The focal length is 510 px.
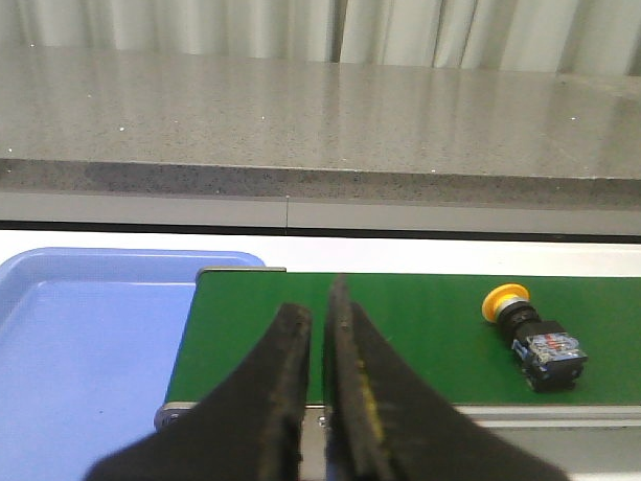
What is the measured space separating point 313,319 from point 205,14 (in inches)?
35.24

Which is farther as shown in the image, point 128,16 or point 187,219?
point 128,16

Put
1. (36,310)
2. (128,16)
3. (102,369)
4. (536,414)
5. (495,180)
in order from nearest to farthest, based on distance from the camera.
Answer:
1. (536,414)
2. (102,369)
3. (36,310)
4. (495,180)
5. (128,16)

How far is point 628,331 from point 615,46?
38.60 inches

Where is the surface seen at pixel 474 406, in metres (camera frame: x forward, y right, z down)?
(0.344, 0.101, 0.109)

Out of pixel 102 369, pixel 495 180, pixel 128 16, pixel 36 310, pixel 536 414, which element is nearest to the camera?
pixel 536 414

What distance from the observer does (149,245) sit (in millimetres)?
617

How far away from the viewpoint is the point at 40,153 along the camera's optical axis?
59.8cm

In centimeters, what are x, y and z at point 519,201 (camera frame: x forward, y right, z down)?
(63.9, 24.7, -4.9)

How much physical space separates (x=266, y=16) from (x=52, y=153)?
639 millimetres

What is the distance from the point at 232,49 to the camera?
3.741 feet

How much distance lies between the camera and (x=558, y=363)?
1.142 ft

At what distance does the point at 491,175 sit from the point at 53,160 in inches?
20.23

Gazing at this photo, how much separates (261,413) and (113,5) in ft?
3.93

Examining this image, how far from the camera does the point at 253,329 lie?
1.305ft

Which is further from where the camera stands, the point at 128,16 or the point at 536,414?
the point at 128,16

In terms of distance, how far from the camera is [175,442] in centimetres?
6.4

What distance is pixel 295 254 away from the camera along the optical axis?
621 millimetres

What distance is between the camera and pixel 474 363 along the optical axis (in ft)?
1.23

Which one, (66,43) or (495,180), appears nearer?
(495,180)

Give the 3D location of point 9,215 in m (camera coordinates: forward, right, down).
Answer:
(0.622, -0.373, -0.030)

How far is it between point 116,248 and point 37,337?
0.12 meters

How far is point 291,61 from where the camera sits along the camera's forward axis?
3.718ft
